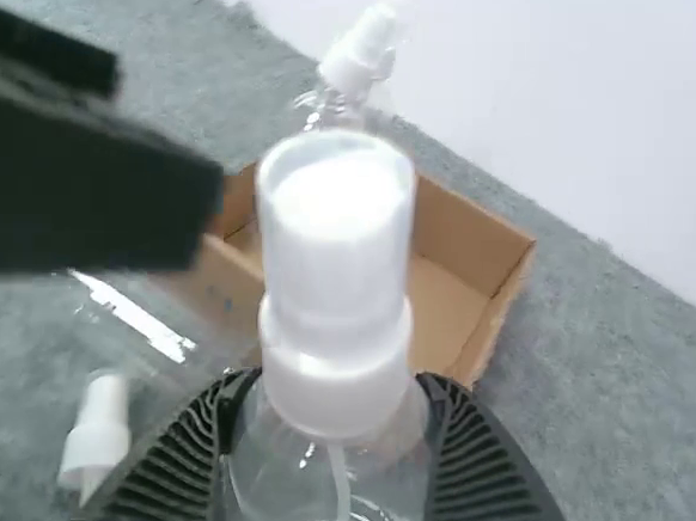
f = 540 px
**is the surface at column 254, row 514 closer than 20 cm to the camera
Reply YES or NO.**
YES

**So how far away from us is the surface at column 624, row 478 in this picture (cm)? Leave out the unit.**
29

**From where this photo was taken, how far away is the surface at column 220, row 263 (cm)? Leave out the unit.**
25

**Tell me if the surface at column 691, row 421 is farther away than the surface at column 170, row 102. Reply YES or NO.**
NO

